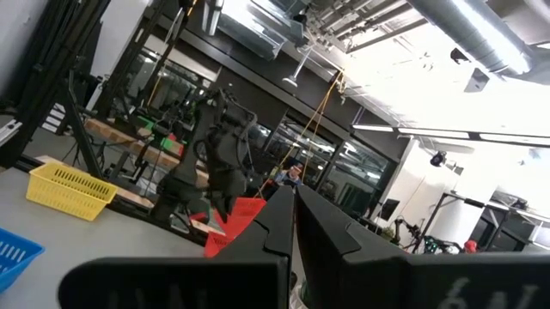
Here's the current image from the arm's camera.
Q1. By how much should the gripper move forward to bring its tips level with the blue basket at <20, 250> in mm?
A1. Around 187 millimetres.

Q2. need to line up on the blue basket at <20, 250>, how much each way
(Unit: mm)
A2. Left: 329 millimetres / down: 181 millimetres.

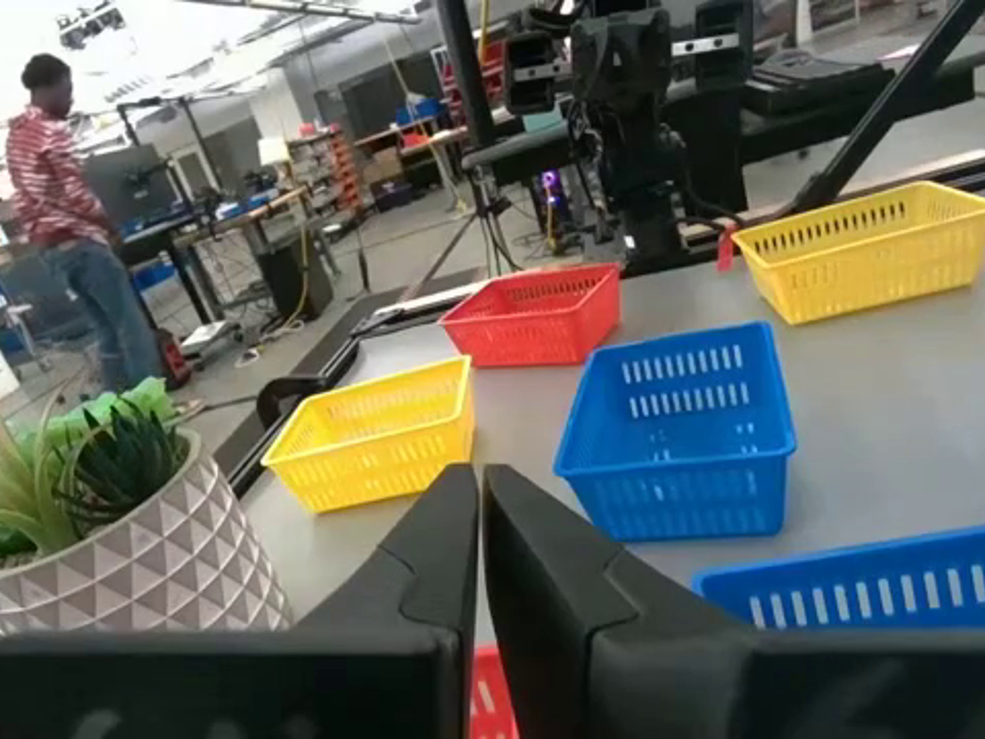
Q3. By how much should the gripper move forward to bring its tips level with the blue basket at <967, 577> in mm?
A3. Around 125 millimetres.

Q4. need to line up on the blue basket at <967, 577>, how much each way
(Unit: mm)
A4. Right: 210 millimetres / down: 111 millimetres.

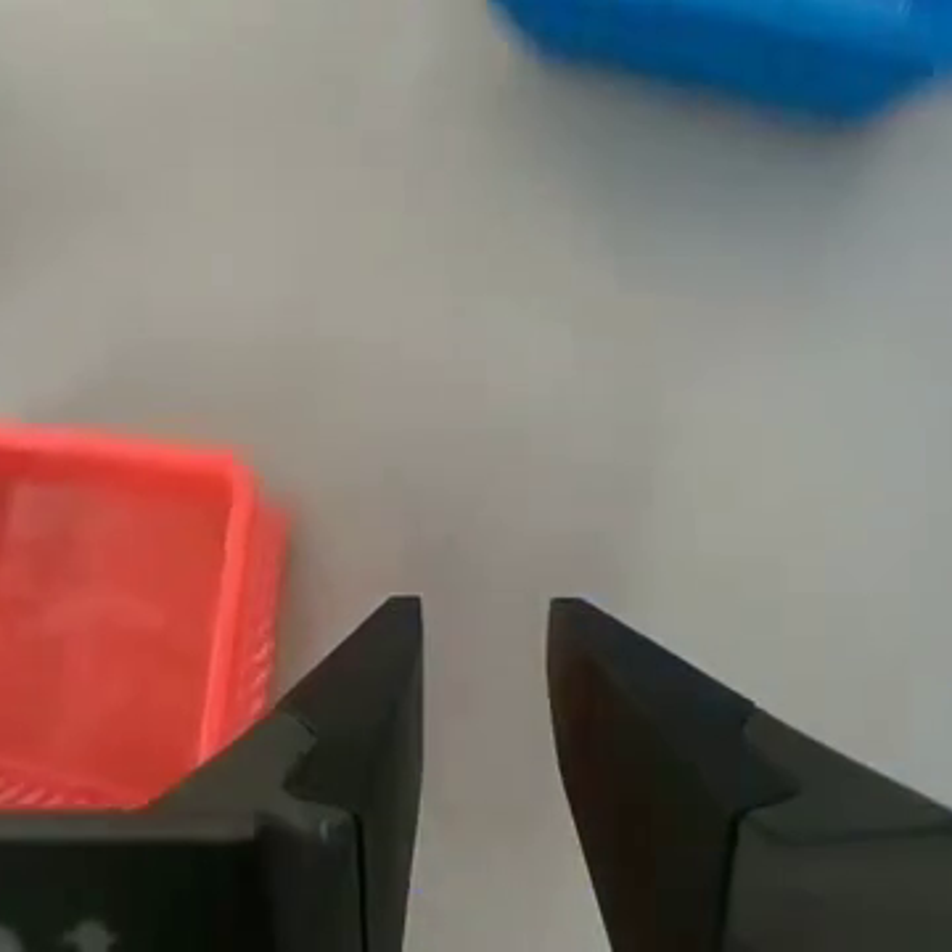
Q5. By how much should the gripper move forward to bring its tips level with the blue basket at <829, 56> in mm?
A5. Around 96 millimetres.

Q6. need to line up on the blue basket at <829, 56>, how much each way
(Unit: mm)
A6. Right: 75 millimetres / up: 78 millimetres.

